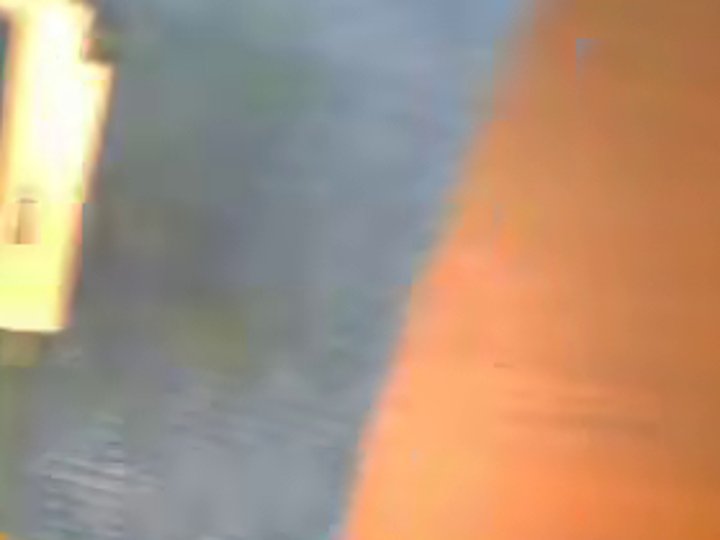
Measured from the camera, the pipette @ x=37, y=181 is 29 centimetres away.
A straight line from point x=453, y=96 to the pipette @ x=37, y=181 would be 16 centimetres long.
The cloth @ x=273, y=209 lies at roughly 32 centimetres from the camera.
